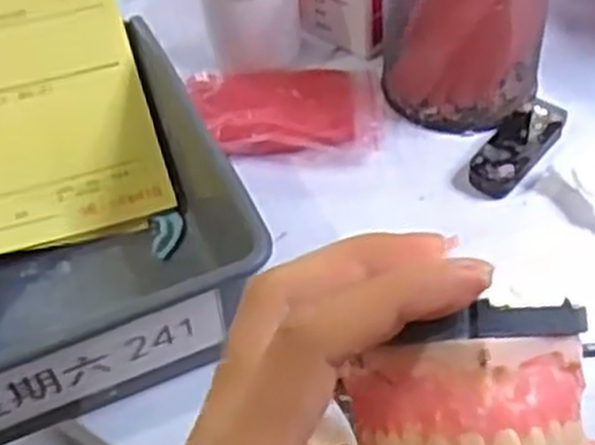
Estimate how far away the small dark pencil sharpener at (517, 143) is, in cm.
43.7
